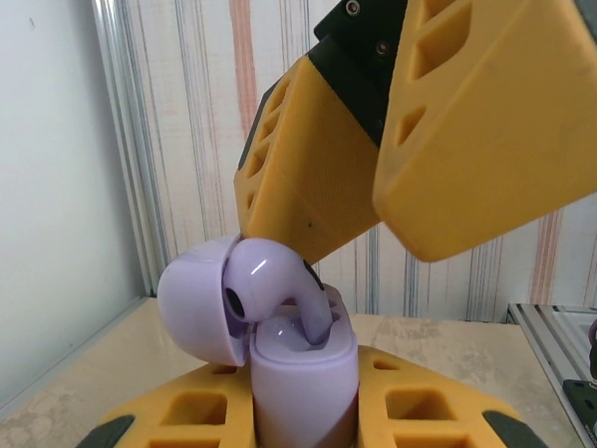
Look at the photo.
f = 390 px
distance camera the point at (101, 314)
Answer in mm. About 814 millimeters
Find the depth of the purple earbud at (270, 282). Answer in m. About 0.068 meters
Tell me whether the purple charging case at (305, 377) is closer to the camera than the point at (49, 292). Yes
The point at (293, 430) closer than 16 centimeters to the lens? Yes
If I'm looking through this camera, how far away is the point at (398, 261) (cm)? About 73.5 centimeters
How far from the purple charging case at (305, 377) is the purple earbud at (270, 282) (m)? About 0.017 meters
